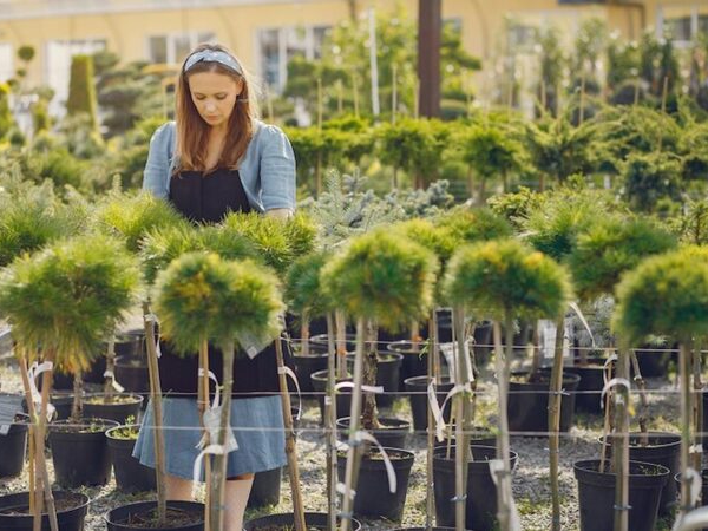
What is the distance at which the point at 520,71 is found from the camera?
61.9 feet

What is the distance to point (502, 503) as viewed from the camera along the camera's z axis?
3214mm

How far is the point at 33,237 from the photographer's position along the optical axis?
3575 millimetres

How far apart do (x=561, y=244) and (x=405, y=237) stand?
1.98 feet

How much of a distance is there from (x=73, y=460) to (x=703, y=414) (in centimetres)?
297

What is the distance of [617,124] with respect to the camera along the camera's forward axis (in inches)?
305

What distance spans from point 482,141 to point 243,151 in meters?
3.88

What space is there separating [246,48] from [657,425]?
67.3 feet

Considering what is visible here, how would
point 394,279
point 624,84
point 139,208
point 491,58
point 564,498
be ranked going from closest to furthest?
point 394,279, point 139,208, point 564,498, point 624,84, point 491,58

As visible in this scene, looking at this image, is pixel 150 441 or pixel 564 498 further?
pixel 564 498

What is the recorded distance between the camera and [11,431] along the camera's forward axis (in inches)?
215

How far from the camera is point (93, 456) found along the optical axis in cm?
529

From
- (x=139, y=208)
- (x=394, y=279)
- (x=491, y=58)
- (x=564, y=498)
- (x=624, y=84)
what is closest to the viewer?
(x=394, y=279)

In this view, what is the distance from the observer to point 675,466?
16.7 ft

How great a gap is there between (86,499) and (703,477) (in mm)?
2211

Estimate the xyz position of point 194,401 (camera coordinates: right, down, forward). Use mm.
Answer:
(-492, 420, 3926)

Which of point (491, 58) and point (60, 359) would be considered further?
point (491, 58)

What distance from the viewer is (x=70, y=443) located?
207 inches

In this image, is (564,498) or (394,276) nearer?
(394,276)

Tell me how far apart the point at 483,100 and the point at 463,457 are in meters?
13.2

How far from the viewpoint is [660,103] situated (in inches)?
446

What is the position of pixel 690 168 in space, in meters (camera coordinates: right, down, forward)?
(1.99, -0.57, 7.53)

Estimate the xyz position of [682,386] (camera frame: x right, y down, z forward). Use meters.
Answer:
(0.82, 0.30, 3.18)
